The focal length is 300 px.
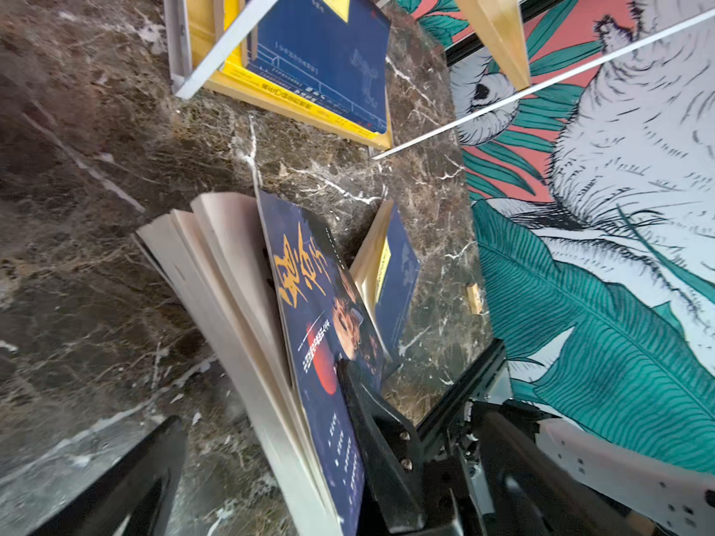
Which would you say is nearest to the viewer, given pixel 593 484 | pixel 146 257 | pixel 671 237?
pixel 146 257

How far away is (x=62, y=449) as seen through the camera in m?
0.171

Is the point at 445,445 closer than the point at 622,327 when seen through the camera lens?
Yes

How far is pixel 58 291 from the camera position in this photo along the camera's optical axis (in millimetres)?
174

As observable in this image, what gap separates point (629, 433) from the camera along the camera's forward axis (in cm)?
73.4

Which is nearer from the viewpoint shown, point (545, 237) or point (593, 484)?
point (593, 484)

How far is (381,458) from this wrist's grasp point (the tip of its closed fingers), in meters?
0.089

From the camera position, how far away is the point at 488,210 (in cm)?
83.6

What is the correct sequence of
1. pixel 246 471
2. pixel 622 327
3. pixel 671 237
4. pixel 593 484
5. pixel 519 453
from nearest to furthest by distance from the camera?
1. pixel 519 453
2. pixel 246 471
3. pixel 593 484
4. pixel 671 237
5. pixel 622 327

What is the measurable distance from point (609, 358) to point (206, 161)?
0.884m

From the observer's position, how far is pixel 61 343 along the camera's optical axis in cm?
17.4

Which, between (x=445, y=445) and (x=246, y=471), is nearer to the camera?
(x=246, y=471)

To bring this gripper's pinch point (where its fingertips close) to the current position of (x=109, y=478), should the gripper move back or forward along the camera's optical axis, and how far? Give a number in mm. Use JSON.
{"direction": "back", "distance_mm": 30}

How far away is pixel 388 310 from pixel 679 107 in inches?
26.83

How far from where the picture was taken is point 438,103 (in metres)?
0.701

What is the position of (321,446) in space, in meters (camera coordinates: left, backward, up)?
(0.016, -0.127, -0.070)

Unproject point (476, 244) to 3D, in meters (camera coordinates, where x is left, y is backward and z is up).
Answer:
(-0.295, -0.791, 0.058)

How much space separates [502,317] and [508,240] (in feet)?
0.637

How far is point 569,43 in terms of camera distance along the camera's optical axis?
0.693m

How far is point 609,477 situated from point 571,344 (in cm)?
41.7

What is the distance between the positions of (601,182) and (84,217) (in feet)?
2.883

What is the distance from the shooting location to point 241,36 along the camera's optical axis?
192 millimetres

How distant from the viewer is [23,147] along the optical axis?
0.546 ft

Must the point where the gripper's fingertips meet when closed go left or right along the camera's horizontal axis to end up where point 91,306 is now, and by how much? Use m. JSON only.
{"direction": "left", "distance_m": 0.169}

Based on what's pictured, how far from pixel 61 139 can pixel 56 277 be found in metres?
0.086

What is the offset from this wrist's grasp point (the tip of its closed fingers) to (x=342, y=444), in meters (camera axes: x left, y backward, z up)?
(-0.002, -0.052, -0.031)

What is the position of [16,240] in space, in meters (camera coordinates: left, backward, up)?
(0.205, -0.161, 0.016)
